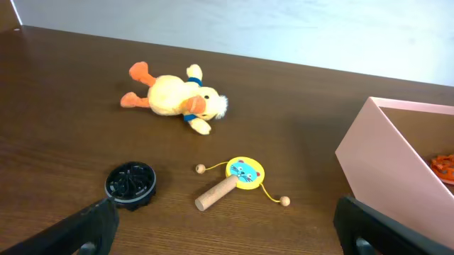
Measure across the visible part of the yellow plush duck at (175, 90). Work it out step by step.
True span ≈ 15.3 cm
Endpoints: (130, 75), (226, 108)
Span in pixels = √((226 − 130)² + (108 − 75)²) = 102 px
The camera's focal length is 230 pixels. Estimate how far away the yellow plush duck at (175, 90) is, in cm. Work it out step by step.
Depth = focal length × true span / span in pixels = 230 × 15.3 / 102 = 34.5 cm
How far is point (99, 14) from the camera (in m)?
0.559
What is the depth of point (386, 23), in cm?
52.7
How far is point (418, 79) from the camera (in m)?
0.607
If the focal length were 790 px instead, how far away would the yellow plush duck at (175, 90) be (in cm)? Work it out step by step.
Depth = focal length × true span / span in pixels = 790 × 15.3 / 102 = 118.5 cm
